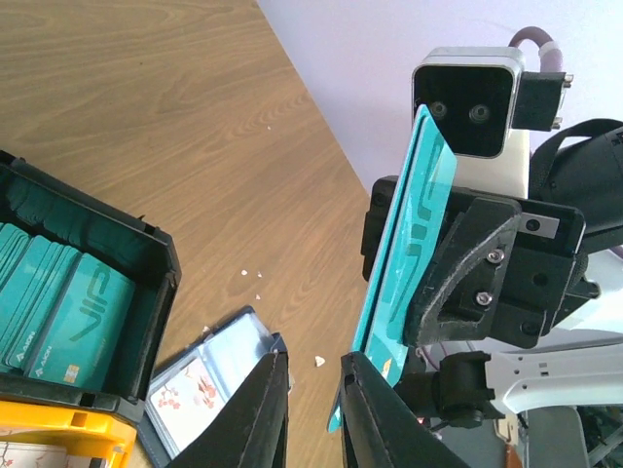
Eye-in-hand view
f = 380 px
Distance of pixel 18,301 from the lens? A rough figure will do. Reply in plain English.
Pixel 18,301 is at a depth of 10 inches.
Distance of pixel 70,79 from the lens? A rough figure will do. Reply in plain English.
Pixel 70,79 is at a depth of 13 inches.
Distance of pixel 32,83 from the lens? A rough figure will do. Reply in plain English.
Pixel 32,83 is at a depth of 12 inches.
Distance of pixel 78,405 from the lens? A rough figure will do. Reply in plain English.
Pixel 78,405 is at a depth of 8 inches.
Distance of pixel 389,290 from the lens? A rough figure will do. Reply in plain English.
Pixel 389,290 is at a depth of 4 inches.
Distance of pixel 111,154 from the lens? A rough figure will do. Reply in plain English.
Pixel 111,154 is at a depth of 14 inches.
